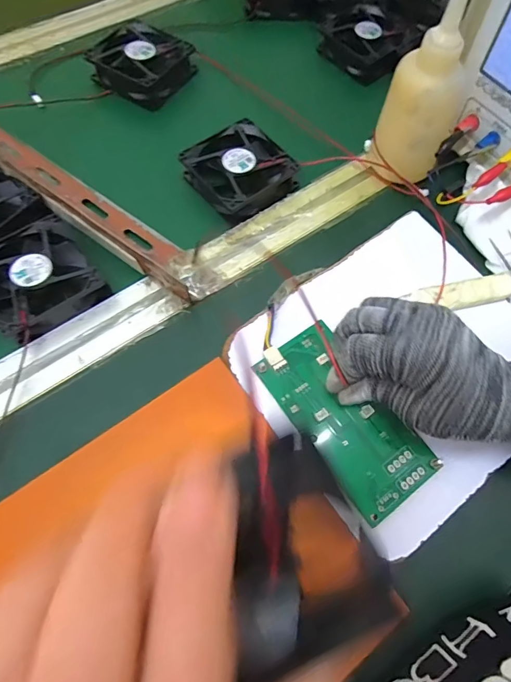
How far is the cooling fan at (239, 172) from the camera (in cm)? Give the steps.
Edges: (199, 194), (280, 146)
Physical span ≈ 8.6 cm
Span in the image = √((280 - 199)² + (194 - 146)²) = 94 px
Focal length ≈ 420 px
Distance from the camera = focal length · physical span / span in the image = 420 · 8.6 / 94 = 38.4 cm
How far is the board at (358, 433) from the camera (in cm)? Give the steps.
Edges: (283, 344), (408, 497)
Physical span ≈ 13.8 cm
Span in the image = √((408 - 283)² + (497 - 344)²) = 198 px
Distance from the camera = focal length · physical span / span in the image = 420 · 13.8 / 198 = 29.3 cm
